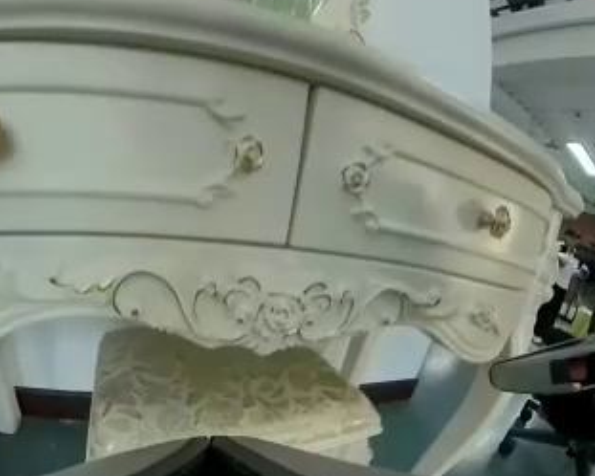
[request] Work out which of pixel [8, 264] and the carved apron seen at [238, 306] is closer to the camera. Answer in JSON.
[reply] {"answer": "pixel [8, 264]"}
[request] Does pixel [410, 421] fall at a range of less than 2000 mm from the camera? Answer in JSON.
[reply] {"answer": true}
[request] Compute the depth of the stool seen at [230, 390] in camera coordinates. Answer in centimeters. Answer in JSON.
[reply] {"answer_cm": 29.2}
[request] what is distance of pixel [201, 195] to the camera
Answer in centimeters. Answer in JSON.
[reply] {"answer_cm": 18.6}
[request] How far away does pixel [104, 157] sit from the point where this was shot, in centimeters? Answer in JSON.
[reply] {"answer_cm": 14.9}
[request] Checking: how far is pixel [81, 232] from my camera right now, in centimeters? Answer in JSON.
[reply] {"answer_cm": 14.8}
